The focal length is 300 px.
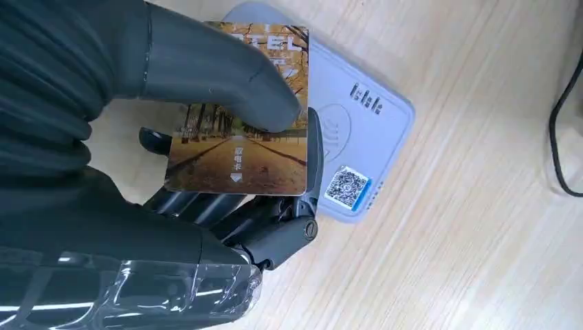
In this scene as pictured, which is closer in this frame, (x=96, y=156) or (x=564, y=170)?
(x=96, y=156)

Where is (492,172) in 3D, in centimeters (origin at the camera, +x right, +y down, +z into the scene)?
(16.1, 0.5, 23.7)

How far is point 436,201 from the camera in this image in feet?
0.74

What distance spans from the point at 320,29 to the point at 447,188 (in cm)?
15.1

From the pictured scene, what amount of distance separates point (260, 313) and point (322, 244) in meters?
0.06

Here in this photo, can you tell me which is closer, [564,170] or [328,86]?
[328,86]

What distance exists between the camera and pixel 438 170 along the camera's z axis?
222 mm

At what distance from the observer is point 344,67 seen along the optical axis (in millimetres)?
159

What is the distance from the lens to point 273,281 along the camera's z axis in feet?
0.64

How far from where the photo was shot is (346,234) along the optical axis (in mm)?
207

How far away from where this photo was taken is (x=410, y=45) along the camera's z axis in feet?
0.65

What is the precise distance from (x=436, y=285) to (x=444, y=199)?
73mm

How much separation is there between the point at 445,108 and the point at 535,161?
0.353 feet

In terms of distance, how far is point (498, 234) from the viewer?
0.826 feet

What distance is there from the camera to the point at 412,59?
0.20 meters

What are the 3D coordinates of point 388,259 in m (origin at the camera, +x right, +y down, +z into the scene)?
(0.072, 0.069, 0.222)
